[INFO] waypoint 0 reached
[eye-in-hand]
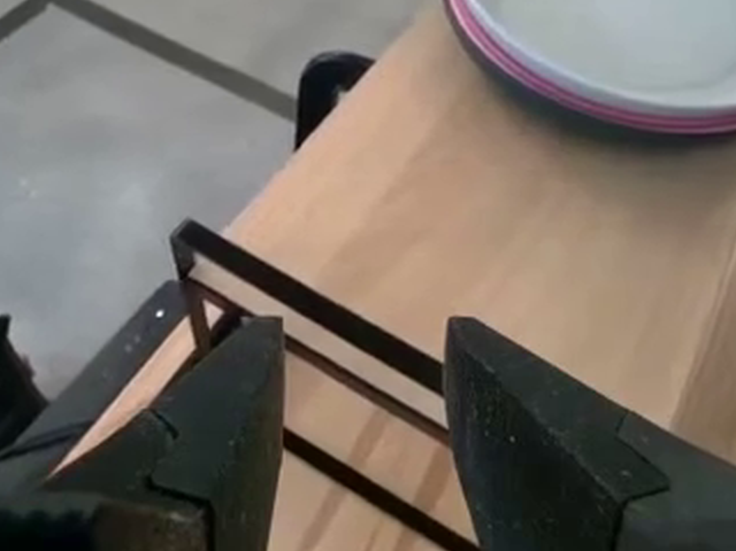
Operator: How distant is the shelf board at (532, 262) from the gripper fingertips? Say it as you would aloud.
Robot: twenty-three centimetres
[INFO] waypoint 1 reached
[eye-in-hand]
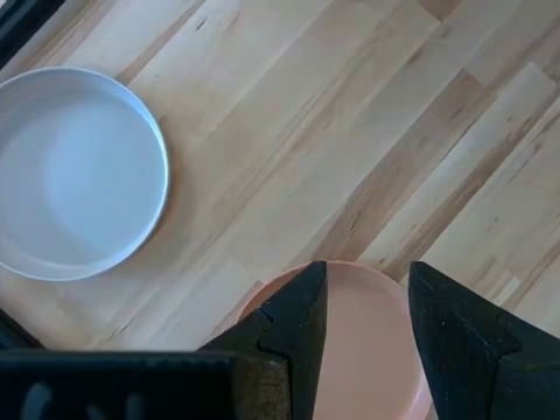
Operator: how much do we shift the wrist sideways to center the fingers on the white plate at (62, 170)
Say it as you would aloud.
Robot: left: twenty-six centimetres
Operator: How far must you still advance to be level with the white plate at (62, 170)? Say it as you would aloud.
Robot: twenty-four centimetres
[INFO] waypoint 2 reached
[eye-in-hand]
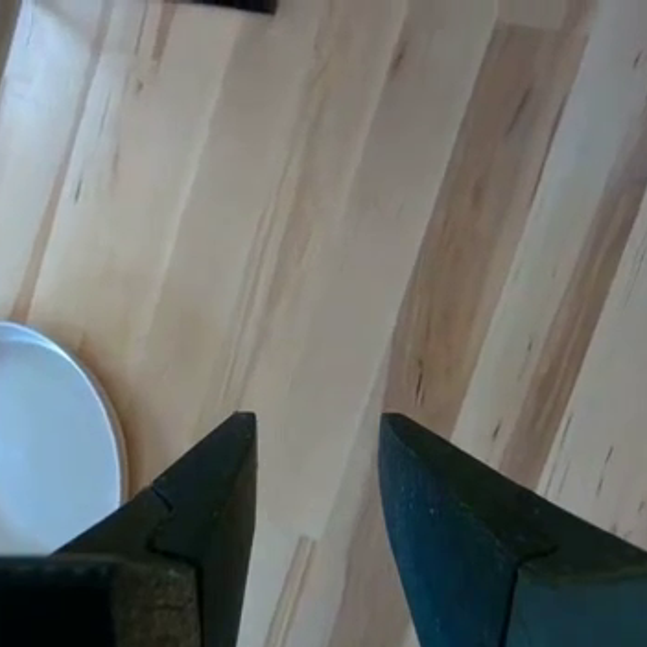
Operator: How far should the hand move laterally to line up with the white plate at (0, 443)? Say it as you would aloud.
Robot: left: nineteen centimetres
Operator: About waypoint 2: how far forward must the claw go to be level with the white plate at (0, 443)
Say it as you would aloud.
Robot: twenty-four centimetres
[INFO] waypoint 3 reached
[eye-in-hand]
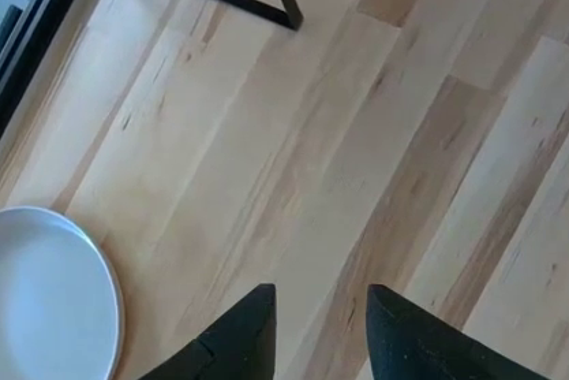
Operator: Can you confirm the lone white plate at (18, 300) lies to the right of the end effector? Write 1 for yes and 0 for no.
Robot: 0
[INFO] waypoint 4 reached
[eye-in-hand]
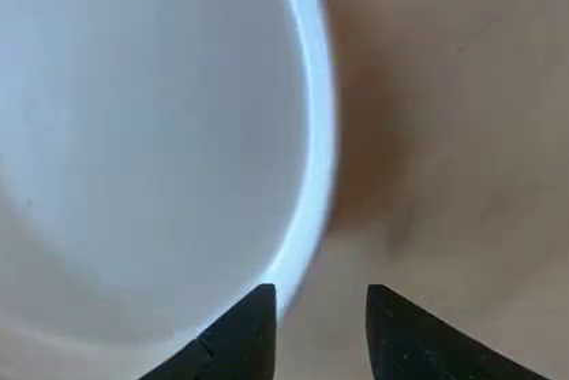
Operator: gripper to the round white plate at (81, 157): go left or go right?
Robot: left
